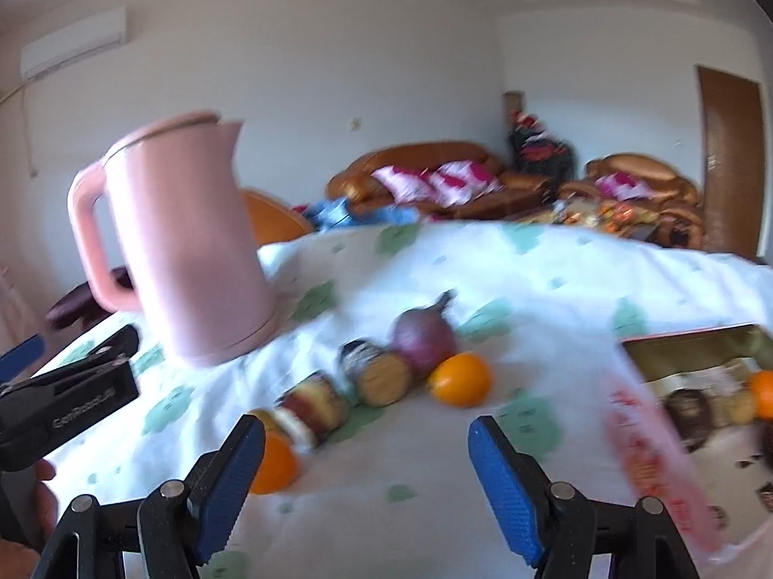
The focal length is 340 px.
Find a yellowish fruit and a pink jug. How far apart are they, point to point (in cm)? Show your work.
Yellowish fruit: at (461, 382), depth ~ 20.4 cm
Pink jug: at (205, 295), depth ~ 28.2 cm
Offset across the image ~ 21.3 cm
Depth offset = 28.2 - 20.4 = 7.8 cm
Total distance = sqrt(offset across the image**2 + depth offset**2) = sqrt(21.3**2 + 7.8**2) = 22.7 cm
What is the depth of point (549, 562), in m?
0.049
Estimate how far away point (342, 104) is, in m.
2.406
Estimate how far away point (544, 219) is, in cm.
163.9
